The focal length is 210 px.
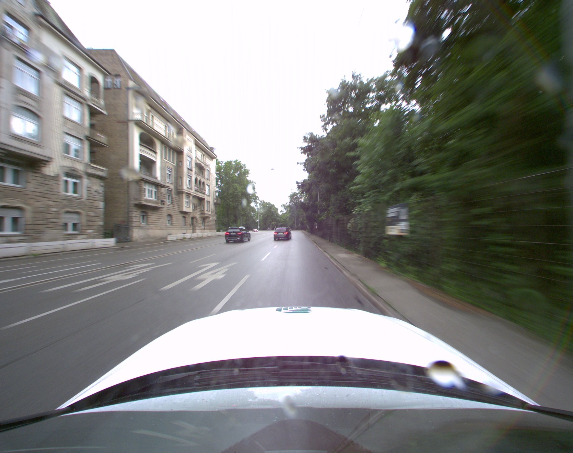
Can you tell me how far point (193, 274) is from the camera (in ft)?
23.0

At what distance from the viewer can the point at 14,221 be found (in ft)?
51.1

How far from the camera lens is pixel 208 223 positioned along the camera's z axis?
47.7 m

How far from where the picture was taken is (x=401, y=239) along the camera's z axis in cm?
874

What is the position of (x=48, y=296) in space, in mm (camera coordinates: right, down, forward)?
(-5561, 1628, 4934)

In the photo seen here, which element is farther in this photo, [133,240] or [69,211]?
[133,240]

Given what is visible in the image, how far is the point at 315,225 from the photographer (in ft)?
102

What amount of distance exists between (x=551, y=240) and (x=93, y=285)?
9646 mm

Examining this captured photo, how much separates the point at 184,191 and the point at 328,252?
106 ft

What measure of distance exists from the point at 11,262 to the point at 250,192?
191 feet

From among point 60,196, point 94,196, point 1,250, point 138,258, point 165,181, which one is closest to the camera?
point 138,258

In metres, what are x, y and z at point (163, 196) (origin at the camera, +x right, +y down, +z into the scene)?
(-18.91, -4.20, 31.97)

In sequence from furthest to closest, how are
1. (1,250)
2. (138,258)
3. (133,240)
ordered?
(133,240)
(1,250)
(138,258)

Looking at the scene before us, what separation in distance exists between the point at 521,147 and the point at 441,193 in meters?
1.23

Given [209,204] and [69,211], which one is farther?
[209,204]

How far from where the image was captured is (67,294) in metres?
5.12

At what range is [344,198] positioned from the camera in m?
15.5

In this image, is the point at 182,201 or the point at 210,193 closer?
the point at 182,201

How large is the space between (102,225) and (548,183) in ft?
96.5

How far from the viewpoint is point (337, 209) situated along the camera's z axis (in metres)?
15.1

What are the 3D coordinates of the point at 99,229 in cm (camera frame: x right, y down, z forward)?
(-1912, 38, 2148)

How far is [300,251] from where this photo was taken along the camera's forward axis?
42.4 feet

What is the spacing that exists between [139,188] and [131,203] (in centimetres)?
199
